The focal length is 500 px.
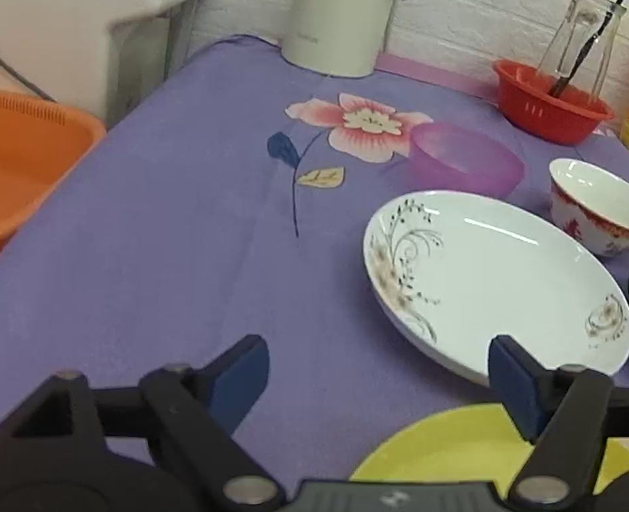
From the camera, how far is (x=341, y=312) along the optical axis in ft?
0.917

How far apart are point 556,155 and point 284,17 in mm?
449

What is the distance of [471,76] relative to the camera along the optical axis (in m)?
0.722

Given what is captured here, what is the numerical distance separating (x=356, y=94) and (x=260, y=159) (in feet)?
0.737

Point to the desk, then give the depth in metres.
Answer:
(169,261), 0.284 metres

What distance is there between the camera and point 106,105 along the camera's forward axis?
579 millimetres

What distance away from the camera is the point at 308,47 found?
0.597 meters

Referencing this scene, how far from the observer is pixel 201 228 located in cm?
31.4

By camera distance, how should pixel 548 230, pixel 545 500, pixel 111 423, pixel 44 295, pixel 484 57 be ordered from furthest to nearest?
1. pixel 484 57
2. pixel 548 230
3. pixel 44 295
4. pixel 111 423
5. pixel 545 500

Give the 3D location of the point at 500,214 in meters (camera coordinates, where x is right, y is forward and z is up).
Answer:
(0.137, 0.349, 0.030)

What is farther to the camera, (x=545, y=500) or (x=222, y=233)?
(x=222, y=233)

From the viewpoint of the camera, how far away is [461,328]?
0.280 m

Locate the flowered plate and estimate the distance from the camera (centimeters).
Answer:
(490, 281), 32.1 centimeters

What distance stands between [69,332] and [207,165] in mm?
184

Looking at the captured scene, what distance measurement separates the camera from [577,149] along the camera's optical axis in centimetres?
60.1

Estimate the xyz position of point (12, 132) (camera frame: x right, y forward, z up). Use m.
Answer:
(-0.412, 0.565, 0.152)

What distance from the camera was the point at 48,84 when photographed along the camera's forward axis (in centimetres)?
55.3

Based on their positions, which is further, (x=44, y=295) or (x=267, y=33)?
(x=267, y=33)

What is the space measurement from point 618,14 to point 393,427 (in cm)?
58.5
